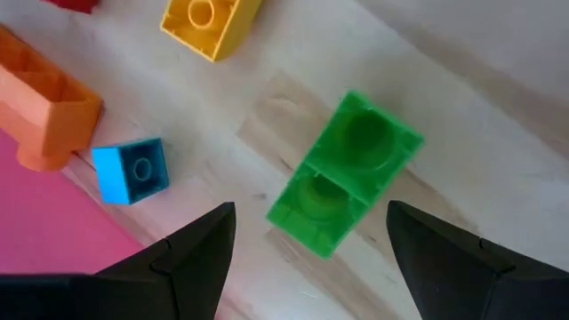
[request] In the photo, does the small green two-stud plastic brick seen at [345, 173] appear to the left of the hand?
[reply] no
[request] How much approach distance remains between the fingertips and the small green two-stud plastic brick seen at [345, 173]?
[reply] 0.006 m
